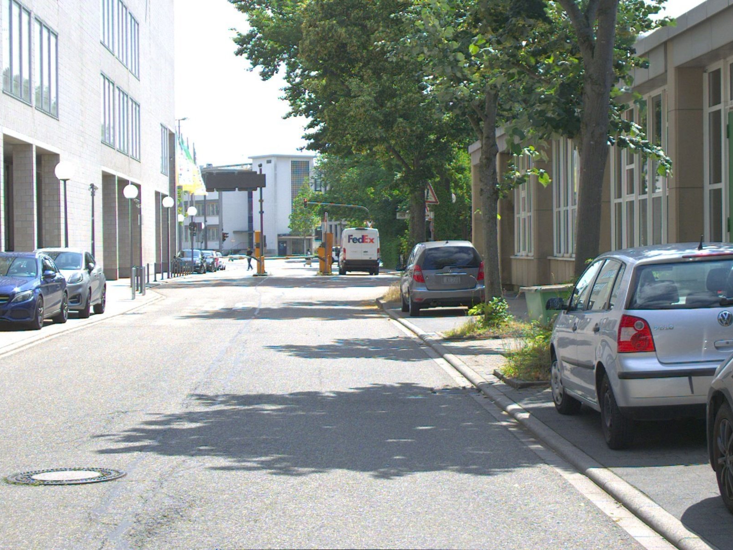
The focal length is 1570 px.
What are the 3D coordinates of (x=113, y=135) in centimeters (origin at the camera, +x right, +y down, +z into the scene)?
(-1060, -582, 6561)

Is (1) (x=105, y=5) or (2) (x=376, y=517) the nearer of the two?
(2) (x=376, y=517)

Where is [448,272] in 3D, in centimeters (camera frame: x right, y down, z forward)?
(174, -4, 3337)

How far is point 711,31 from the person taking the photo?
2350 cm

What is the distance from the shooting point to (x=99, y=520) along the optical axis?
8847 mm

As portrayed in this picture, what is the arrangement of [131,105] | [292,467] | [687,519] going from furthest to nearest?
[131,105], [292,467], [687,519]

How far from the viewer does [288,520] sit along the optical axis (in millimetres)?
8847

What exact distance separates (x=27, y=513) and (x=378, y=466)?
285 centimetres

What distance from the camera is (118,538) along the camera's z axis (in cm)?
830

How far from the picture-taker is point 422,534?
28.0 feet

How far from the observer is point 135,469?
10965mm

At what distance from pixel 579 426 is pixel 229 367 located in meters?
7.13

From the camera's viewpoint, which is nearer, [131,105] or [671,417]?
[671,417]

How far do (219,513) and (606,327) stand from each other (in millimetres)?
3857

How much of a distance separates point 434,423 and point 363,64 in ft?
85.8

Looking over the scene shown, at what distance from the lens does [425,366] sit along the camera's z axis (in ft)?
66.2

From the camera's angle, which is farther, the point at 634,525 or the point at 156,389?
the point at 156,389

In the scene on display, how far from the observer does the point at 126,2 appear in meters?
70.9

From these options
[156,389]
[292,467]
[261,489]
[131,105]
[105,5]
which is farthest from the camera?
[131,105]

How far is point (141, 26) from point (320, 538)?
6998 centimetres

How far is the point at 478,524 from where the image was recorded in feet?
28.6

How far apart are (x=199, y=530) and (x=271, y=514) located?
0.65 metres

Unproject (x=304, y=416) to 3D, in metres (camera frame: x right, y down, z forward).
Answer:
(-0.57, 1.30, 14.49)
